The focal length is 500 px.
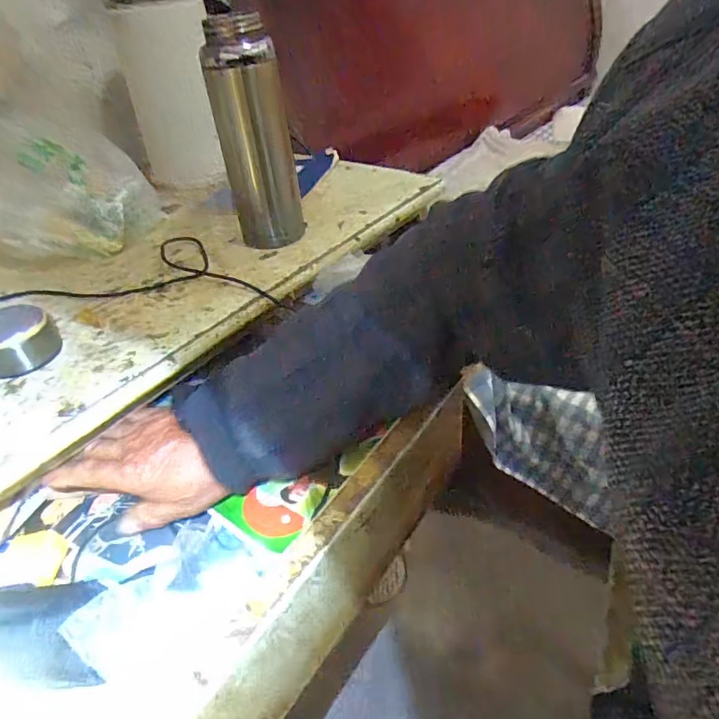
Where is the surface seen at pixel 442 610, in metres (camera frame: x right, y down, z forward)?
(0.166, 0.501, 1.001)

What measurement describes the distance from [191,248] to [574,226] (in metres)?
0.425

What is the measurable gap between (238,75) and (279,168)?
125 millimetres

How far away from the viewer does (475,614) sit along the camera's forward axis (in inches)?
39.28

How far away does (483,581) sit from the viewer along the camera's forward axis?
1032 mm

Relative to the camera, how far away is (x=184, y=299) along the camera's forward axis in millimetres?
497

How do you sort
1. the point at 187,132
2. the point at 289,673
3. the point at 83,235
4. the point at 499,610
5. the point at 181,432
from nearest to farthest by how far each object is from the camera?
the point at 289,673 < the point at 181,432 < the point at 83,235 < the point at 187,132 < the point at 499,610

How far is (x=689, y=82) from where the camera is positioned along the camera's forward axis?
0.262 metres

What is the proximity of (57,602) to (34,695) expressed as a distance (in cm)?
5.7

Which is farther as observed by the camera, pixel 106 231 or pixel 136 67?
pixel 136 67

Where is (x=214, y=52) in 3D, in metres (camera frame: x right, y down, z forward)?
(-0.134, -0.282, 0.465)

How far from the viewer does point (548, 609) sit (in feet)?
3.254

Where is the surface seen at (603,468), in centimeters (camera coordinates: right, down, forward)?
(39.9, 17.9, 83.5)

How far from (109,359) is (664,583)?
1.609 feet

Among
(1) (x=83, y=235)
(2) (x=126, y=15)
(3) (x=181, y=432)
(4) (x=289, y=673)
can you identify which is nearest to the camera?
(4) (x=289, y=673)

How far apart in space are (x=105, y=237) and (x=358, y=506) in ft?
1.464

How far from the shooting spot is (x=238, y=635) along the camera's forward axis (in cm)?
28.1

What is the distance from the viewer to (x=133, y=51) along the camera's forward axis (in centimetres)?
74.1

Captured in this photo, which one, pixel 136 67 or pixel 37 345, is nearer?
pixel 37 345

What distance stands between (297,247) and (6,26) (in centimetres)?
52.1

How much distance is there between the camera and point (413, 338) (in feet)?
1.418

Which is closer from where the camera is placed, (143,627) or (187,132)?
(143,627)

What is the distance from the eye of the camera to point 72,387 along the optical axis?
1.308ft
